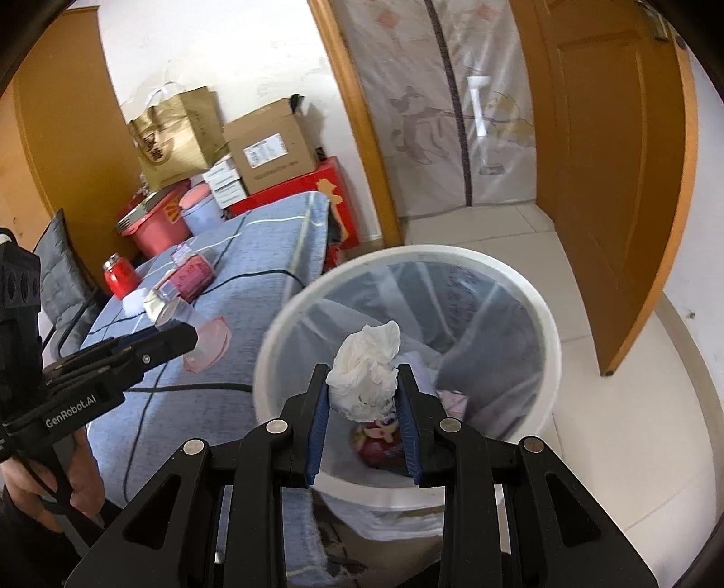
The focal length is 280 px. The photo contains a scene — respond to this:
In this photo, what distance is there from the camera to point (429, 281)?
29.5 cm

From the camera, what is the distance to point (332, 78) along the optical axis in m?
0.71

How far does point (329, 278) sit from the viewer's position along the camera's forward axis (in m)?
0.29

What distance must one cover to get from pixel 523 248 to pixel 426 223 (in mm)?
502

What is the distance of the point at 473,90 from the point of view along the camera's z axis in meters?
0.88

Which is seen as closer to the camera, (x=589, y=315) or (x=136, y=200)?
(x=589, y=315)

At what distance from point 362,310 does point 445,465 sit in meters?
0.26

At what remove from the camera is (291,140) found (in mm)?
736

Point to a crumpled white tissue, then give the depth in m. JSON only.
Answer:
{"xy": [366, 375], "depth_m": 0.107}

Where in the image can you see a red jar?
[118, 276]

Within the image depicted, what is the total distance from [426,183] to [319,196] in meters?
0.93

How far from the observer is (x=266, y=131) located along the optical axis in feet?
2.31

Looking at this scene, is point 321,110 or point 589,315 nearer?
point 589,315

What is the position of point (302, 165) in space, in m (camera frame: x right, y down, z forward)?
(-0.183, -0.443, 0.796)

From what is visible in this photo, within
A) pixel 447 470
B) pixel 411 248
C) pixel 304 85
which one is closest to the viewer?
pixel 447 470

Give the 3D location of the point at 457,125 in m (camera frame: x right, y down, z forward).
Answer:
(0.442, -0.813, 1.016)

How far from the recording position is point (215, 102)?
0.72m

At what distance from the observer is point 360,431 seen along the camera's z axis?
25.2cm

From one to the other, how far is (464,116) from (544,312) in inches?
47.88

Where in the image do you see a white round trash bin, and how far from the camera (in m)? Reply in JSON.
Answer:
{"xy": [549, 343], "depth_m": 0.159}
